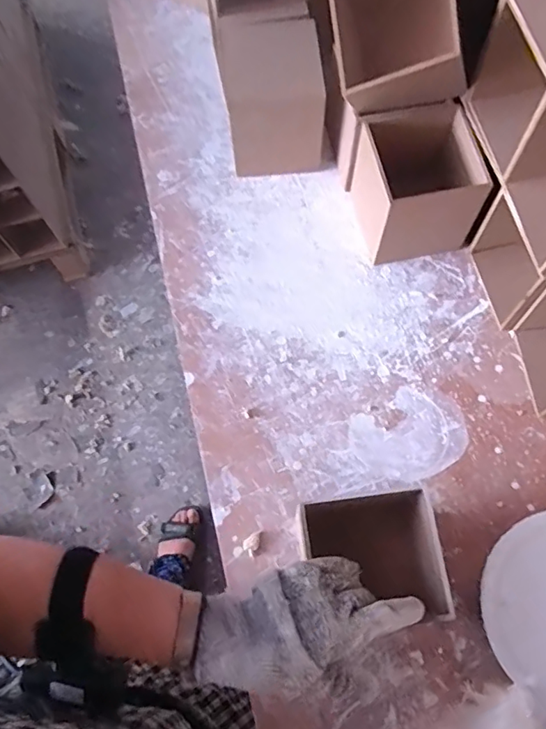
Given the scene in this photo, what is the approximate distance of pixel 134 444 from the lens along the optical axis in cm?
129.2

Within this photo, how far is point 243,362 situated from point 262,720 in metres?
0.366

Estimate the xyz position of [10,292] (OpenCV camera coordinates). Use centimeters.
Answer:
(-72.6, -18.9, 147.9)

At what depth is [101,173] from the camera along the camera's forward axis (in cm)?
160.2

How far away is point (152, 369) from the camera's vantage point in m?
1.383

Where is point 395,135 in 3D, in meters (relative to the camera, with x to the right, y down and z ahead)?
(0.139, -0.252, 0.616)

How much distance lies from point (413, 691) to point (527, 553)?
6.70 inches

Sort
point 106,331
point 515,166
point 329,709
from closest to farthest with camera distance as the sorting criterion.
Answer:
point 329,709, point 515,166, point 106,331

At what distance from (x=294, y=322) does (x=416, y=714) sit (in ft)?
1.392

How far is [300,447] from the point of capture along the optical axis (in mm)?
554

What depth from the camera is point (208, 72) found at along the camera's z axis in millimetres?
762

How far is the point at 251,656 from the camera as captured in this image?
1.062 feet

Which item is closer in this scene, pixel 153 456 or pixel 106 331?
pixel 153 456

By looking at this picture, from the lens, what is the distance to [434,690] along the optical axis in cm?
45.3

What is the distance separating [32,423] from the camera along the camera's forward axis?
52.58 inches

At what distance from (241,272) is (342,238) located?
13.2cm

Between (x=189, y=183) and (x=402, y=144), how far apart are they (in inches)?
10.45

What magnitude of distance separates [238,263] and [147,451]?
76.3 cm

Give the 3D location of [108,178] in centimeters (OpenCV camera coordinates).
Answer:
(-47.5, -52.6, 159.1)

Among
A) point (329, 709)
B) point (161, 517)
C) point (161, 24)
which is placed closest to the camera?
point (329, 709)

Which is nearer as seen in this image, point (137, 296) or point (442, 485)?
point (442, 485)

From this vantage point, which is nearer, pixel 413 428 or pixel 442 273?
pixel 413 428

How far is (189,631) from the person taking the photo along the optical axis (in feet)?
1.079
